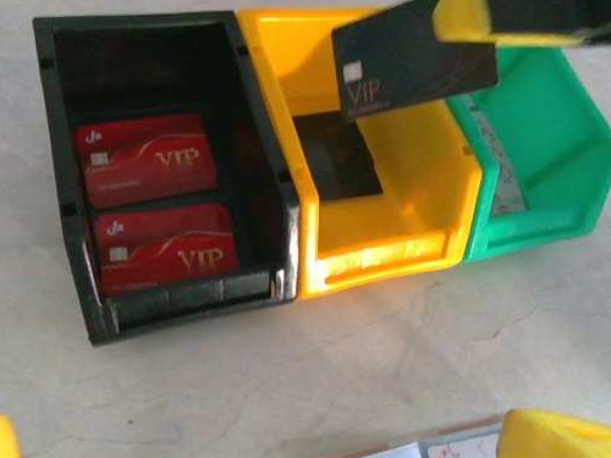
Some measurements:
Gripper shoves the black credit card at (395, 65) sideways, camera view: which way does it go, right or left? right
If the gripper must move toward the black credit card at (395, 65), should it shift right or left in this view? right
